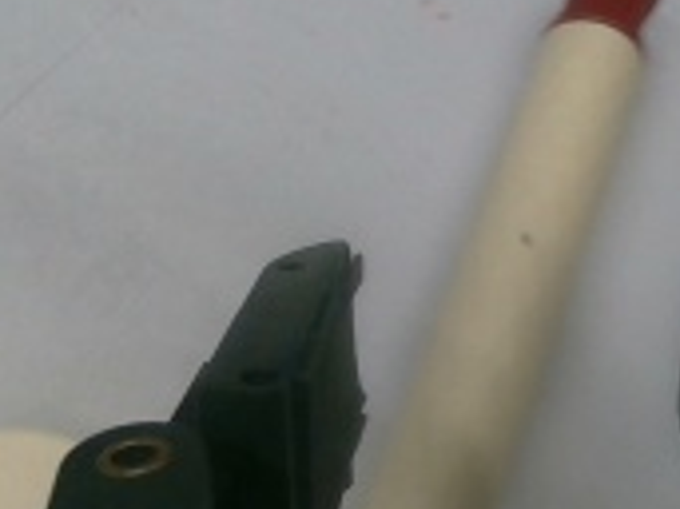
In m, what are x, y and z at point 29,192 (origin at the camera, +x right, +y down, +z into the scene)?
(-0.061, -0.012, 0.184)

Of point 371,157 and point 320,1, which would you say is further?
point 320,1

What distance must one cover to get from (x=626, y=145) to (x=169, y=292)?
0.333ft

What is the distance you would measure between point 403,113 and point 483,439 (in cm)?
7.7

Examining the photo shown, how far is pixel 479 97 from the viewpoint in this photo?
194mm

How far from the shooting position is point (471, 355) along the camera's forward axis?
0.517 ft

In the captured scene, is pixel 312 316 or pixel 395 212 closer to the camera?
pixel 312 316

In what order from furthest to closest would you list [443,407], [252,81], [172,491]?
1. [252,81]
2. [443,407]
3. [172,491]

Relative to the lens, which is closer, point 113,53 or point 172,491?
point 172,491

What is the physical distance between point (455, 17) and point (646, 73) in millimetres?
47

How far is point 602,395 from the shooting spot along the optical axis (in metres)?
0.156

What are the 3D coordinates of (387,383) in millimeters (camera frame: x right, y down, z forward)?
(9, 24, 159)

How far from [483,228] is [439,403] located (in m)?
0.039

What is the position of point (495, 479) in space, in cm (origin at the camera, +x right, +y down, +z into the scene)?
(2.7, 3.9, 14.8)

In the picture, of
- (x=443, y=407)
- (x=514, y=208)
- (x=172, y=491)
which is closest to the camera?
(x=172, y=491)

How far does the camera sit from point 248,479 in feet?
0.241

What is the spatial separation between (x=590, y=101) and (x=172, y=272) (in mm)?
95

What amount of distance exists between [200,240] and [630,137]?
9.5 centimetres

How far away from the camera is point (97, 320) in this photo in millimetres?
168

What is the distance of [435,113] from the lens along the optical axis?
191mm

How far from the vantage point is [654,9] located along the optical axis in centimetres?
20.3

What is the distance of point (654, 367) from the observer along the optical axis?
158mm

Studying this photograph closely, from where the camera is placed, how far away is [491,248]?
0.170 meters
